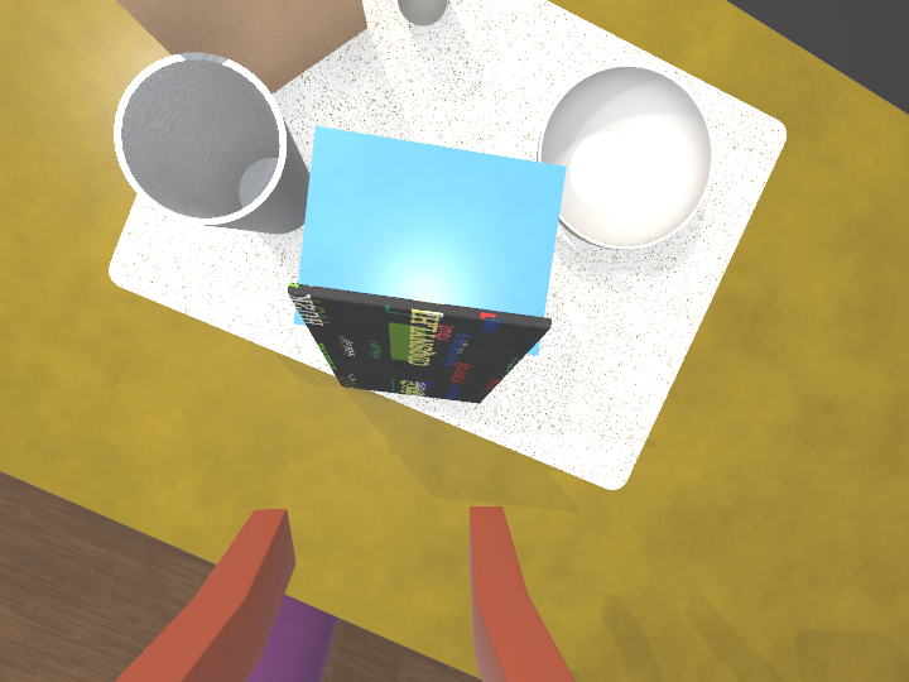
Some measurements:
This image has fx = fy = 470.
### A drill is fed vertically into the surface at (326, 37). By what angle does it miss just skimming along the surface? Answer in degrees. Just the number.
0

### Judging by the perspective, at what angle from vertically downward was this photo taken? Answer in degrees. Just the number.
6

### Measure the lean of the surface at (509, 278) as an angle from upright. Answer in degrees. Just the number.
90

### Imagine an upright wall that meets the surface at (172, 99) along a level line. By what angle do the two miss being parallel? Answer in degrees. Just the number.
6

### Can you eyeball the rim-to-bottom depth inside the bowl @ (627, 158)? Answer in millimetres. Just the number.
31

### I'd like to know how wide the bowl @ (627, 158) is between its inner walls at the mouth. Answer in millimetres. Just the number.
110

